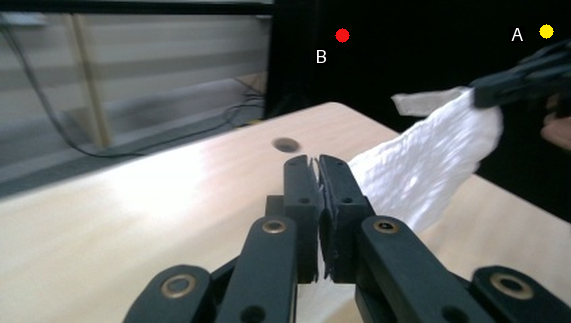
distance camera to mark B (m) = 1.26
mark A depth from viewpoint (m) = 0.80
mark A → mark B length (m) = 0.68
